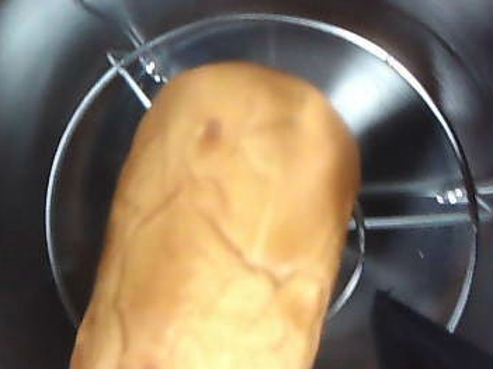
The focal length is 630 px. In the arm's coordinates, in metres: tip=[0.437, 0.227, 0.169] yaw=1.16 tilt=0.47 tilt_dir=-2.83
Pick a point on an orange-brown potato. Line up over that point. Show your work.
Orange-brown potato: pixel (211, 275)
Spot straight below the gripper: (168, 318)
Offset right in the image ≈ 0.010 m
Offset up in the image ≈ 0.011 m
Image right, in the arm's axes = (cos(yaw), sin(yaw)) = (cos(1.16), sin(1.16)) = (0.399, 0.917)
Image up, in the arm's axes = (-sin(yaw), cos(yaw)) = (-0.917, 0.399)
Move = offset right × image right + offset up × image up = 0.010 × (0.399, 0.917) + 0.011 × (-0.917, 0.399) = (-0.006, 0.014) m
Goal = tip + move = (0.437, 0.227) + (-0.006, 0.014) = (0.431, 0.241) m
Length of the move = √((-0.006)² + 0.014²) = 0.015 m
Already lined up (within 0.02 m)? 0.015 < 0.02, so yes
